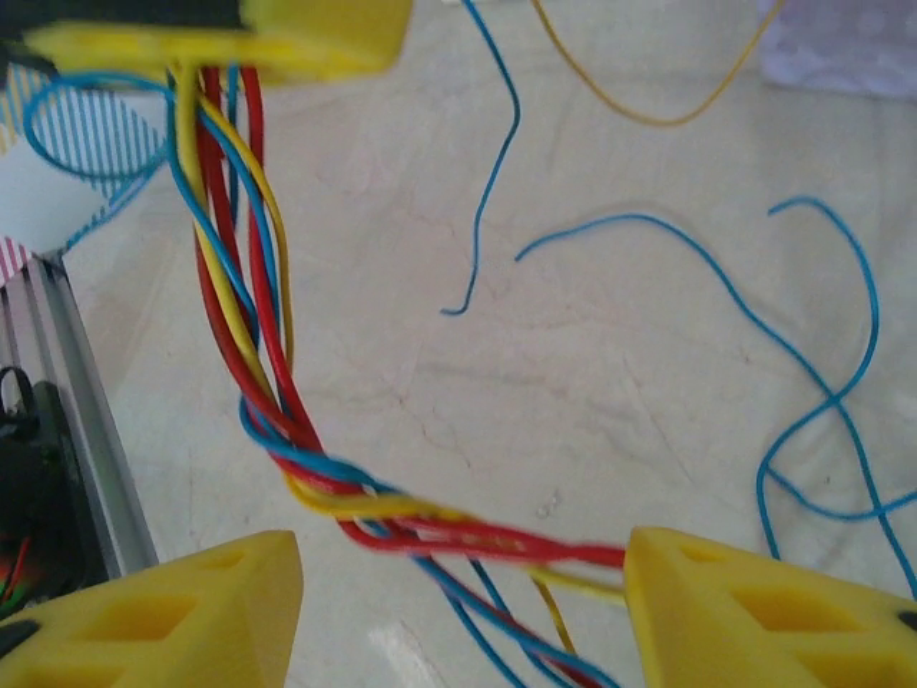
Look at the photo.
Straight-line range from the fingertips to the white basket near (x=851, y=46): 24.6 cm.
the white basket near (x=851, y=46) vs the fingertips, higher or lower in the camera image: Higher.
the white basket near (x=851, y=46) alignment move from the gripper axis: Right by 15.1 cm and up by 8.1 cm.
